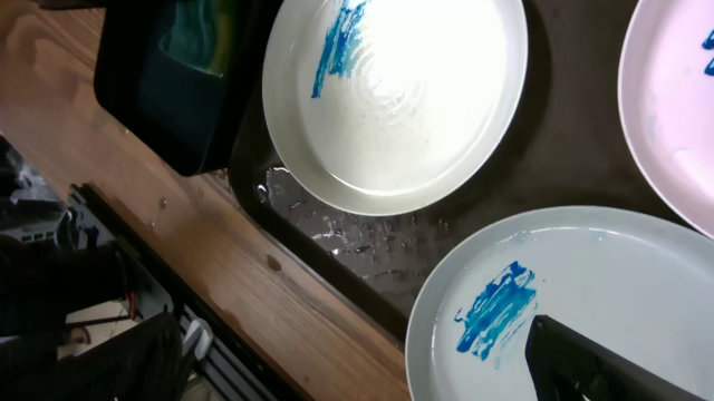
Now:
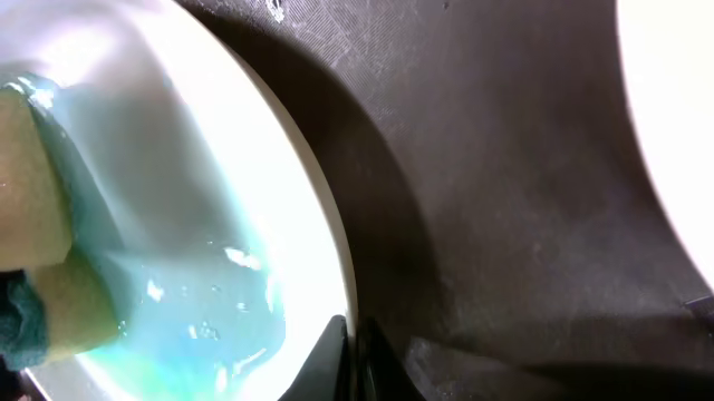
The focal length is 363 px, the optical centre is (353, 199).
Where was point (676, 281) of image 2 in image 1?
[613, 150]
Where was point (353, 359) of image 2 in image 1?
on the gripper
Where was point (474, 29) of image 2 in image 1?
[576, 33]
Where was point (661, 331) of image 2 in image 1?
[601, 170]
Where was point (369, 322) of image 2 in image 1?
on the gripper
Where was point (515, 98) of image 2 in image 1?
[581, 64]
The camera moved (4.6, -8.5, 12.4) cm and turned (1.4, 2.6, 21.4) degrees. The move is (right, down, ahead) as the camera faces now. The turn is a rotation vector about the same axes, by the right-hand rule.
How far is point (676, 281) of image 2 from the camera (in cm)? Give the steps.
Same point in image 1: (613, 150)
Lens distortion: small
With the camera's turn undone = (613, 150) rotated by (-1.4, -2.6, -21.4) degrees = (555, 75)
Shift in y = 75 − 281 = -206 px
Pixels from centre = 75 − 199 = -124 px
Depth = (focal length × move down − pixels from centre × move ahead) ÷ shift = (363 × (-8.5) − (-124) × 12.4) ÷ (-206) = (-3085.5 − (-1537.6)) ÷ (-206) = -1547.9 ÷ (-206) = 7.5 cm
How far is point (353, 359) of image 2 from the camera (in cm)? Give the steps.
Same point in image 1: it moves with the camera, so can't triangulate
Depth by eye ≈ 8.3 cm
